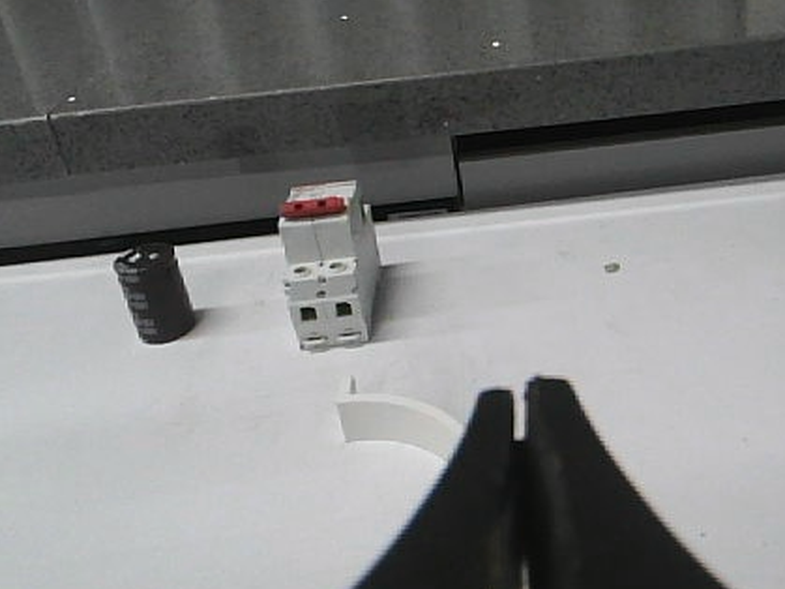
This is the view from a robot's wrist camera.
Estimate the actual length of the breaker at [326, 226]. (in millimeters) Roughly 82 millimeters
